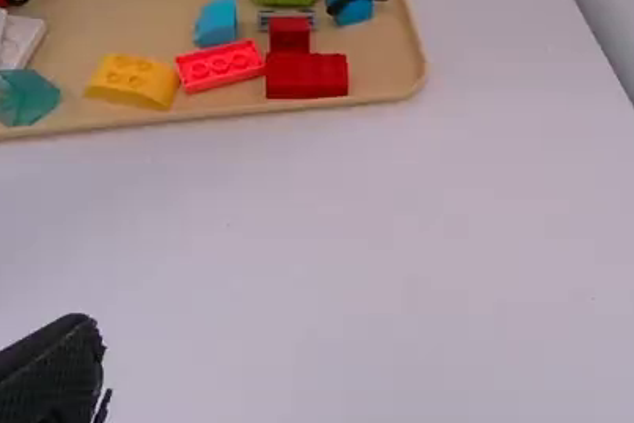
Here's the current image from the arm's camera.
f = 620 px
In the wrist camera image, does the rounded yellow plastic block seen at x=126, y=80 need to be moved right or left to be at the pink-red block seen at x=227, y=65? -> right
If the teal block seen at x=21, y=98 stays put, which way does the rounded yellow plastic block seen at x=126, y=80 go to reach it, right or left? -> left
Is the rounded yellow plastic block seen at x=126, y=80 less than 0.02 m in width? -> no
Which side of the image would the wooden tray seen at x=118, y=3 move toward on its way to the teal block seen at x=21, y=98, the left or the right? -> left
